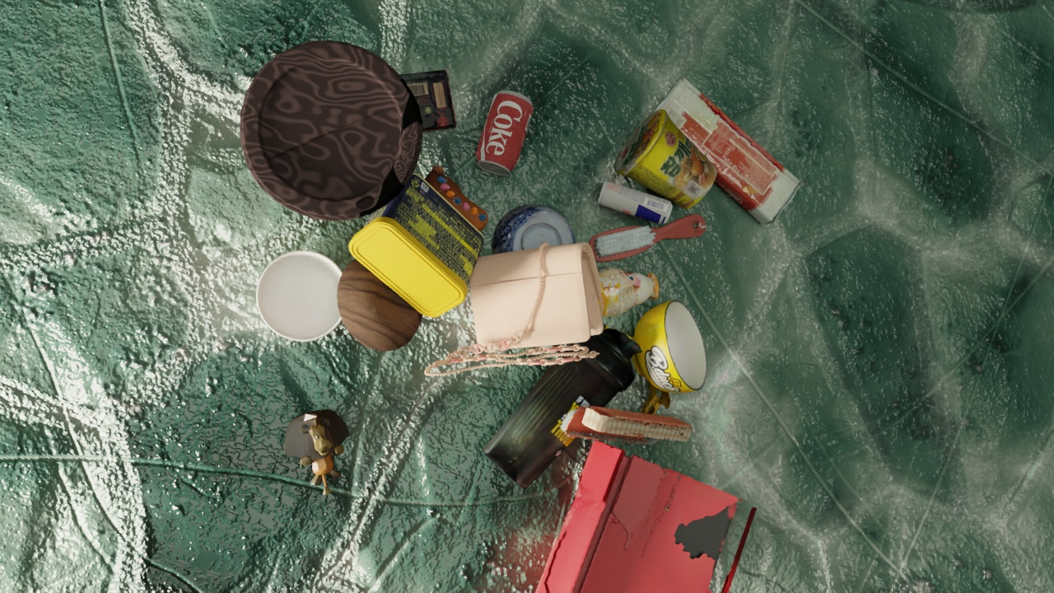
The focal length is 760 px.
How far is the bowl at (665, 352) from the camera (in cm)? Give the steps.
Edge pixels: (671, 300), (671, 392)
Real span parallel to the image plane ≈ 11.7 cm
Span in pixels = 392 - 300 = 92 px
Distance from the camera = focal length × real span / span in pixels = 760 × 11.7 / 92 = 96.7 cm
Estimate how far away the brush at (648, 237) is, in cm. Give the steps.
Edge pixels: (592, 249), (704, 220)
Real span parallel to the image plane ≈ 15.4 cm
Span in pixels = √((704 - 592)² + (249 - 220)²) = 116 px
Distance from the camera = focal length × real span / span in pixels = 760 × 15.4 / 116 = 100.9 cm
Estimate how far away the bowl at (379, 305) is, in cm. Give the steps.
Edge pixels: (340, 278), (412, 338)
Real span parallel to the image plane ≈ 11.0 cm
Span in pixels = √((412 - 340)² + (338 - 278)²) = 94 px
Distance from the camera = focal length × real span / span in pixels = 760 × 11.0 / 94 = 88.9 cm
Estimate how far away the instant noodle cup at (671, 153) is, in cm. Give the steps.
Edge pixels: (633, 133), (700, 200)
Real span parallel to the image plane ≈ 12.4 cm
Span in pixels = √((700 - 633)² + (200 - 133)²) = 95 px
Distance from the camera = focal length × real span / span in pixels = 760 × 12.4 / 95 = 99.2 cm
